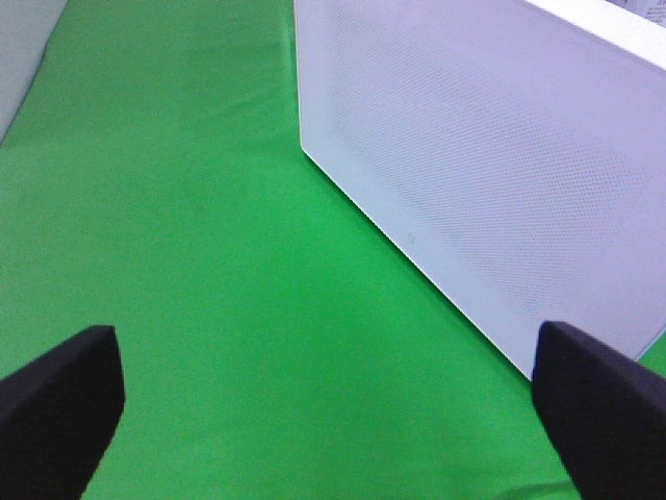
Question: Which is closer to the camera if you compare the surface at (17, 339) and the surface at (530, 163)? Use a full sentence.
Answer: Checking the surface at (17, 339) against the surface at (530, 163), the one with less depth is the surface at (530, 163).

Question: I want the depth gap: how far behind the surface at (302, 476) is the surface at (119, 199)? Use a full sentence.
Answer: Seen from the camera, the surface at (119, 199) lies further off than the surface at (302, 476) by about 16.5 centimeters.

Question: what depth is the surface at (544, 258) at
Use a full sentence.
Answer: The distance from the camera to the surface at (544, 258) is 29.5 centimeters.

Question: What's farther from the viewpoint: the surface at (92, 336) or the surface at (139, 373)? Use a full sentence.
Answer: For the surface at (92, 336) versus the surface at (139, 373), the deeper object is the surface at (139, 373).

